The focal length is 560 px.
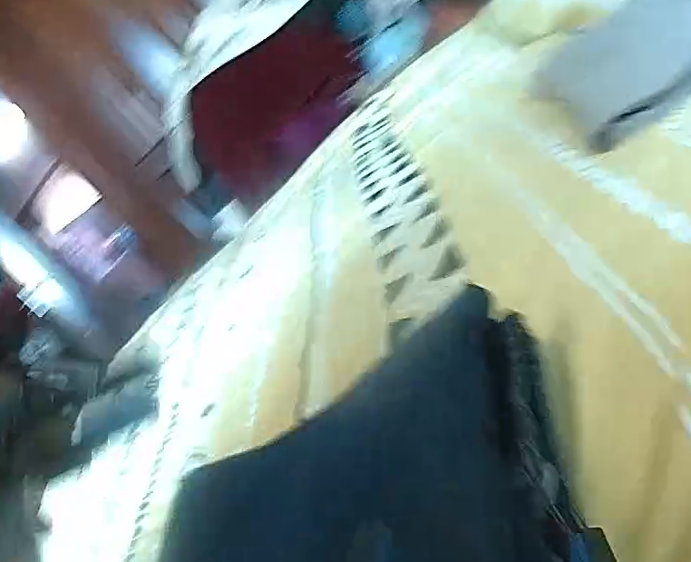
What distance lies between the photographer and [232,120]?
1.754m

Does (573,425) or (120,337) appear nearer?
(573,425)

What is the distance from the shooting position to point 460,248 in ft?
1.404

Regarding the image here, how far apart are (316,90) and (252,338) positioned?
129.4 centimetres

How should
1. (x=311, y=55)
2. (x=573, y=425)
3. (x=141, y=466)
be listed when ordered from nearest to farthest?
(x=573, y=425) < (x=141, y=466) < (x=311, y=55)

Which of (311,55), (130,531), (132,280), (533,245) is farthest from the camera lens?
(132,280)

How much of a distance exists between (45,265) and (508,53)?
2.436 meters

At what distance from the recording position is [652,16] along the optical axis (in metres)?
0.465

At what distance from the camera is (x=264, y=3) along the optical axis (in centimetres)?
168.2

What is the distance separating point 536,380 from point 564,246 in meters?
0.116

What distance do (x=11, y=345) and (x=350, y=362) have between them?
2414 mm

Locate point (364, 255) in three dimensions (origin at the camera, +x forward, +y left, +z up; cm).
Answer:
(58.5, -2.0, 2.7)

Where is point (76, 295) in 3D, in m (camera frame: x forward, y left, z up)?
(2.598, 1.373, -0.008)

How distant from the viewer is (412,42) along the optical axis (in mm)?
1727

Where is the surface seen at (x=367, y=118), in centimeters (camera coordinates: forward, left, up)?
(131.4, -3.9, 39.3)

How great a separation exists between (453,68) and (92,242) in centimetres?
211.6

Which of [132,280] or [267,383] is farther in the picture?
[132,280]

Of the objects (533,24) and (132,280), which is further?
(132,280)

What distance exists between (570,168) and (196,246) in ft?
7.142

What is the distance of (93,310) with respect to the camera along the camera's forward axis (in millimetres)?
2629

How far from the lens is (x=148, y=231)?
2.405 meters

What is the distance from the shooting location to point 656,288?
0.229 m

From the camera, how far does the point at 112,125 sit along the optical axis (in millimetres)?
2241
